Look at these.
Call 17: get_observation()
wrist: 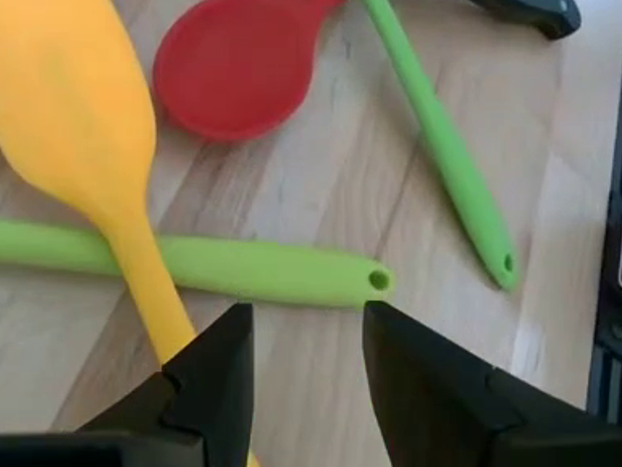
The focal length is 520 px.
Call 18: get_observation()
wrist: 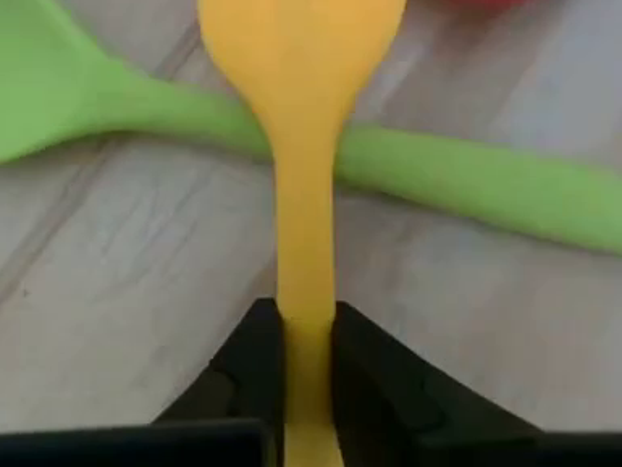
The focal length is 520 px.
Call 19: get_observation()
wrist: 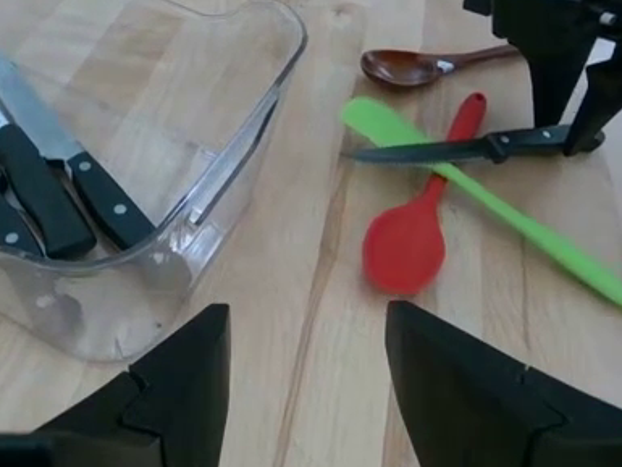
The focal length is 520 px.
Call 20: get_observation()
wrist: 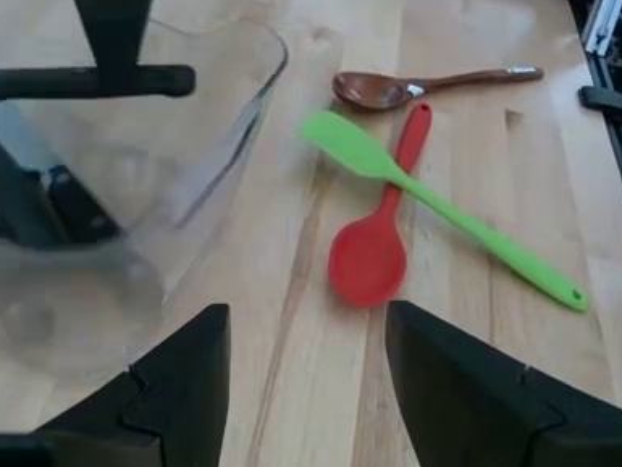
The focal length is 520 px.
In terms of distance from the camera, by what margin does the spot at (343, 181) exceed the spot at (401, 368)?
23.9cm

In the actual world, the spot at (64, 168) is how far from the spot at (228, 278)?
10.9cm

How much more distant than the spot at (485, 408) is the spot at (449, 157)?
30.8cm

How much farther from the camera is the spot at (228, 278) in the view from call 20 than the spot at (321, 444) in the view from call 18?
17.9cm

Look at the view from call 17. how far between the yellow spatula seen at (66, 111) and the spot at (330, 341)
9.8cm

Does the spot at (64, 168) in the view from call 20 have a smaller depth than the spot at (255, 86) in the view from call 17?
No

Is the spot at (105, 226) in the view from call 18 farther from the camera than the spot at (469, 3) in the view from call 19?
No

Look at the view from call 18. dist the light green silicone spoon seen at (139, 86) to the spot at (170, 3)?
2.7cm

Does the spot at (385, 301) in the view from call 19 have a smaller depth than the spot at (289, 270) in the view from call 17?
No

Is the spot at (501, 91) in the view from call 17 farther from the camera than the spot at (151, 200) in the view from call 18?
Yes

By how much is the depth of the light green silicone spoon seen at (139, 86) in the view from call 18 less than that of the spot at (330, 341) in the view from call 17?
5.7cm

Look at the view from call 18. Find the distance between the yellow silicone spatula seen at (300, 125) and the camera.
9.6cm

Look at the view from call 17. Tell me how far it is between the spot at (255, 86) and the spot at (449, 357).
10.5cm

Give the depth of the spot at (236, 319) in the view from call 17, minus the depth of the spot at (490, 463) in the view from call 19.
2.4cm

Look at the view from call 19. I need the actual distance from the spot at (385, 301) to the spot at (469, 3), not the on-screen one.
18.3cm

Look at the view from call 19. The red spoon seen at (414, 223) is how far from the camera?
29.0cm

